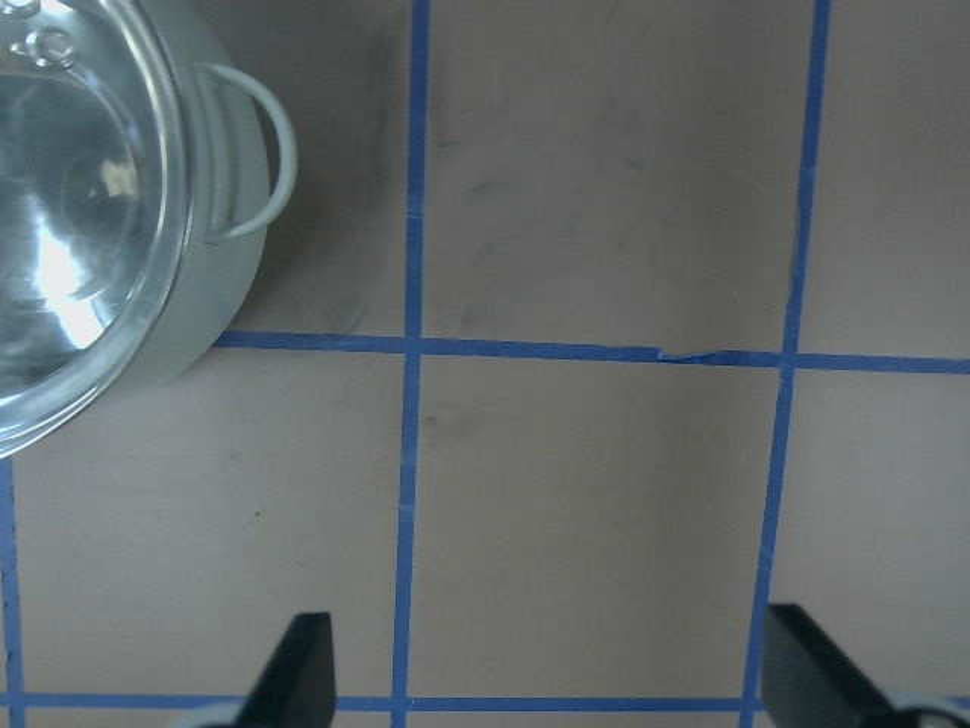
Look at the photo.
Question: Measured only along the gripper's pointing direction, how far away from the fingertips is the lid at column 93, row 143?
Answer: 208mm

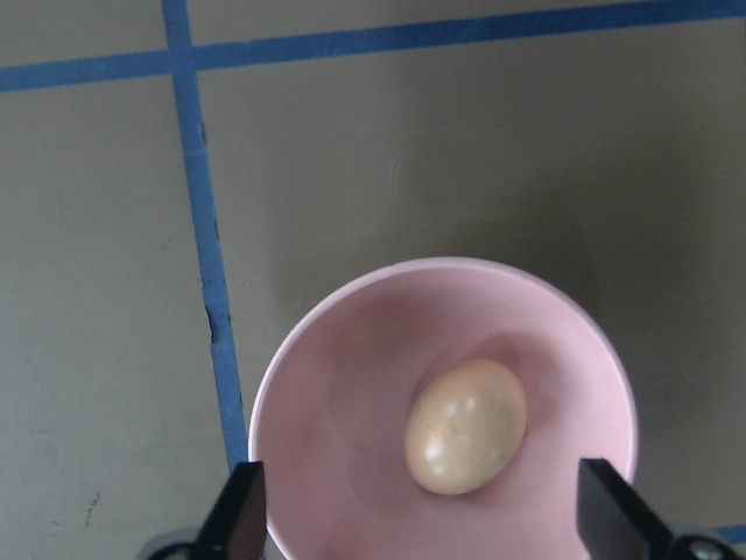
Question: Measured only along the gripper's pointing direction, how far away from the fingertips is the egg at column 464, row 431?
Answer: 47mm

